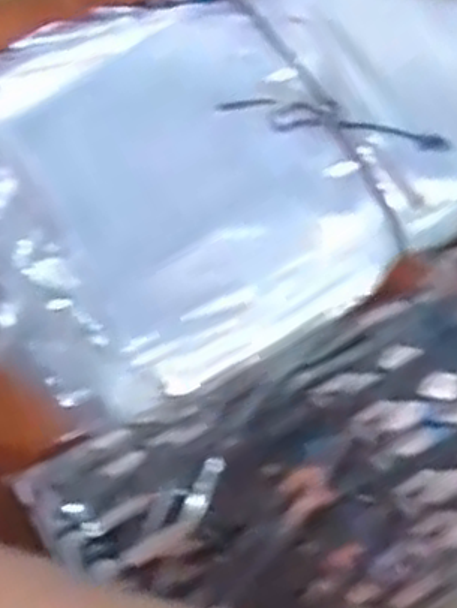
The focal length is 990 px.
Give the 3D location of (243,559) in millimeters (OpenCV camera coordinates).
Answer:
(7, 110, 454)

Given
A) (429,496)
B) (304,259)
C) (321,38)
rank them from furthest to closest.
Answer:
(321,38), (304,259), (429,496)

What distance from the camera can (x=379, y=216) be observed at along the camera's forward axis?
0.531m

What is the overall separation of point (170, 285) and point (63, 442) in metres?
0.097

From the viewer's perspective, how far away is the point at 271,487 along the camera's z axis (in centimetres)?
47.0

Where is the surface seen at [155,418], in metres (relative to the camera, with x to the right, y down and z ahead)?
(-0.036, 0.056, 0.513)

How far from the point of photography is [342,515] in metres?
0.463

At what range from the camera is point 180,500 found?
0.467 meters

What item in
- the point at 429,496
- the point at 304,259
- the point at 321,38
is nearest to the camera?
the point at 429,496

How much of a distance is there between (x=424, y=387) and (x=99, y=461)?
6.42 inches

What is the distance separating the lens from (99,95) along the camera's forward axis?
1.747 feet

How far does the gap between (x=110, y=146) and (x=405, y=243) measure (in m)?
0.169

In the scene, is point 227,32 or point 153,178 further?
point 227,32

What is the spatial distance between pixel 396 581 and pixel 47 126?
0.286 m

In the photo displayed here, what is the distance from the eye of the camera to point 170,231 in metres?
0.518

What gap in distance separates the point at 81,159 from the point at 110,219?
0.121 ft

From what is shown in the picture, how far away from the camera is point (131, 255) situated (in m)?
0.517

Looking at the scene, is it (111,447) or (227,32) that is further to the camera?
(227,32)

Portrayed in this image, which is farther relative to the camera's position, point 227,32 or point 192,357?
point 227,32

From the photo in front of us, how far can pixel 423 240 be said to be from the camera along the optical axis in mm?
549

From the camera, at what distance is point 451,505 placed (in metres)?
0.467

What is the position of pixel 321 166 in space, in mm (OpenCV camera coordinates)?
(50, -75, 530)

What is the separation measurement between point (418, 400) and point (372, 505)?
0.058 meters
